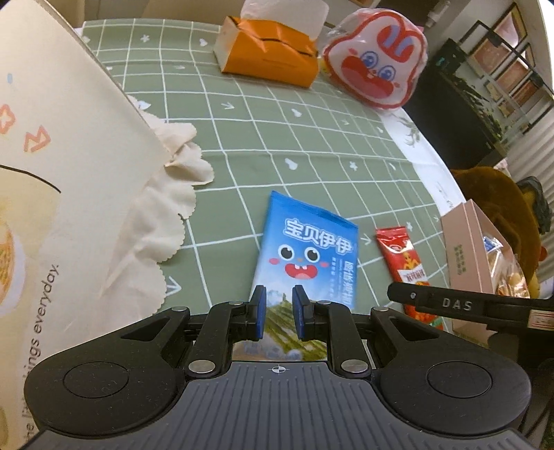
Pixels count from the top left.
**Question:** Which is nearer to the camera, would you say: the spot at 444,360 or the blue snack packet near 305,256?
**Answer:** the spot at 444,360

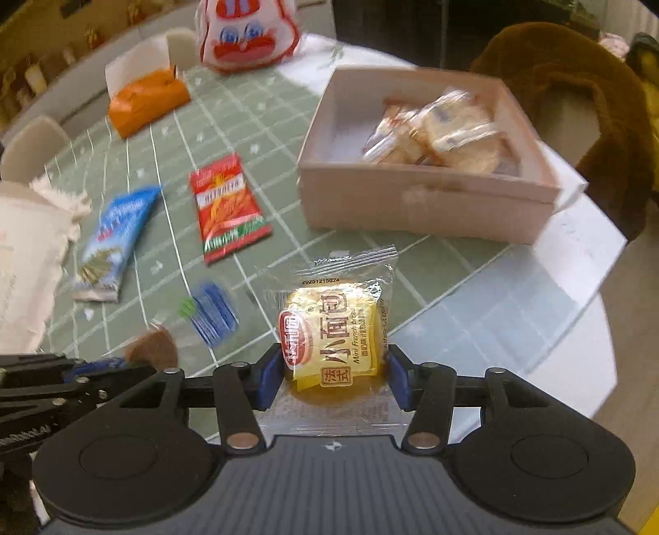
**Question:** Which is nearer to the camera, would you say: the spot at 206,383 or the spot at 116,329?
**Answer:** the spot at 206,383

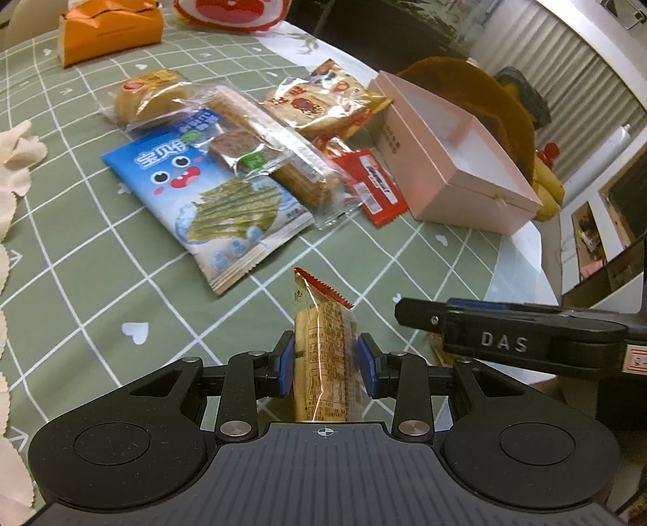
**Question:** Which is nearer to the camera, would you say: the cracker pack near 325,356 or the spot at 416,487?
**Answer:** the spot at 416,487

